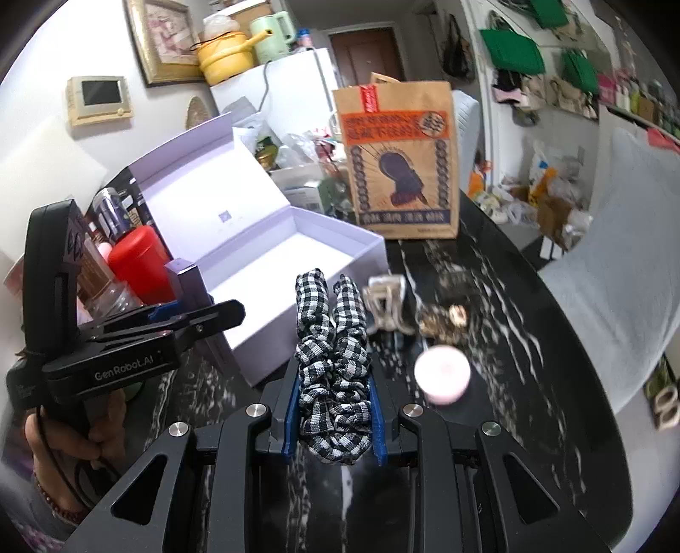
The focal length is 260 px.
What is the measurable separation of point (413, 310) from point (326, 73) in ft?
3.309

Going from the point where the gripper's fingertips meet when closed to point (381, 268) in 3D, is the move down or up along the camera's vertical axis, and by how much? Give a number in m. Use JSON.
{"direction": "up", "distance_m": 0.064}

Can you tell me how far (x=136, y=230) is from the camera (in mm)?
333

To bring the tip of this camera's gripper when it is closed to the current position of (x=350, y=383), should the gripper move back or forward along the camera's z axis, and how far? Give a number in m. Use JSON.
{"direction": "back", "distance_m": 0.038}

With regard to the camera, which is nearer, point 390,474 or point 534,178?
point 390,474

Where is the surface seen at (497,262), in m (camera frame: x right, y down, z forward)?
(0.222, -0.038, 0.306)

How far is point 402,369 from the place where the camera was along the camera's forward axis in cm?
23.7

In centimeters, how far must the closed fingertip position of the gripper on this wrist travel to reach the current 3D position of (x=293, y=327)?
14.3

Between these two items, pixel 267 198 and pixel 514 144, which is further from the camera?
pixel 514 144

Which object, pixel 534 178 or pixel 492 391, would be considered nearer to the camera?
pixel 492 391

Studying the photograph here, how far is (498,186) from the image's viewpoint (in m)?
1.650

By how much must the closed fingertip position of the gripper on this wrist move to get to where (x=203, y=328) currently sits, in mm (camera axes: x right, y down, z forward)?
(-80, -14, 14)

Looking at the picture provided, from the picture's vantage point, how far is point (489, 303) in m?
0.263

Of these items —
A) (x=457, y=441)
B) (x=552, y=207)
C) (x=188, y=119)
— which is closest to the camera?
(x=457, y=441)

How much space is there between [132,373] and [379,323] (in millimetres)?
208

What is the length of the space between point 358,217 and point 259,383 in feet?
0.874

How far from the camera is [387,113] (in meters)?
0.266

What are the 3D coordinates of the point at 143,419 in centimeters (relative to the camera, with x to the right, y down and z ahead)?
(-25.2, 17.0, 24.5)

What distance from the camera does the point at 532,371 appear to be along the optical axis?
190 mm

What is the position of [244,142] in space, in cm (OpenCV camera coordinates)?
(-21.7, -35.6, 53.0)

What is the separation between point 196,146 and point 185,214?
0.152 metres

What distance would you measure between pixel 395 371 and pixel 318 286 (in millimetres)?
153

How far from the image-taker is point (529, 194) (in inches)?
59.46

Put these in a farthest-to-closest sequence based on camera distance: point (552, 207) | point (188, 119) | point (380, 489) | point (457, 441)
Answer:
point (552, 207) → point (188, 119) → point (380, 489) → point (457, 441)

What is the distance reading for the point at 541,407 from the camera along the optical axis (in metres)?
0.162

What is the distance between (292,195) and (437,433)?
0.491 metres

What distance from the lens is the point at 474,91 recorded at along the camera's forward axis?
1345mm
